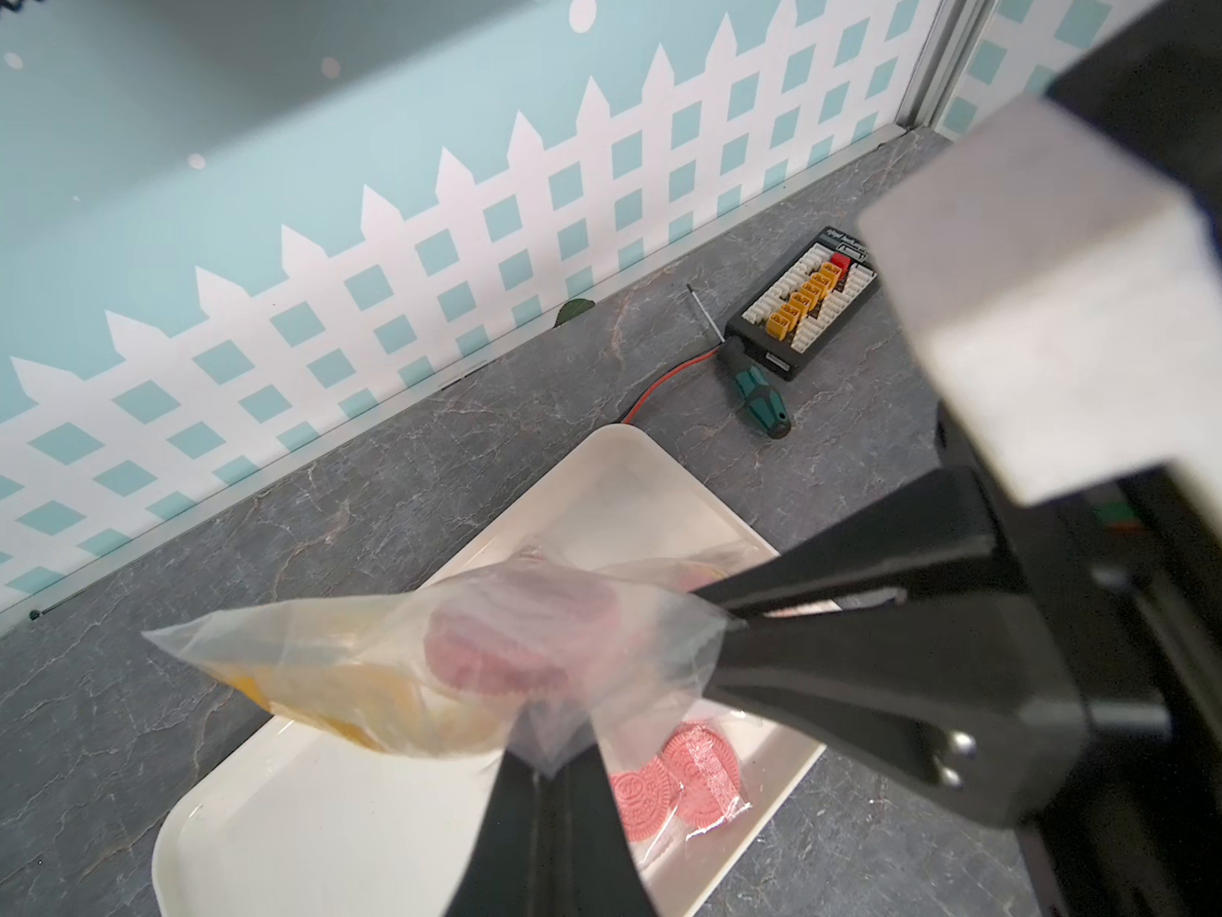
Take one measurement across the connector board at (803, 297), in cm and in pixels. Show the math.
Physical size ≈ 7.6 cm
Opposite edges: (771, 267), (836, 328)
Size in the image = √((836 − 771)² + (328 − 267)²) = 89 px
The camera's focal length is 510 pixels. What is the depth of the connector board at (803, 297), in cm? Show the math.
Distance from the camera = focal length × physical size / size in the image = 510 × 7.6 / 89 = 43.6 cm
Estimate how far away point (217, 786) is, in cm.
31.2
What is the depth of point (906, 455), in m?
0.369
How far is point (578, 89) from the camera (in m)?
0.381
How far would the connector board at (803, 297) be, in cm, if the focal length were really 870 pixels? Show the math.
Distance from the camera = focal length × physical size / size in the image = 870 × 7.6 / 89 = 74.3 cm
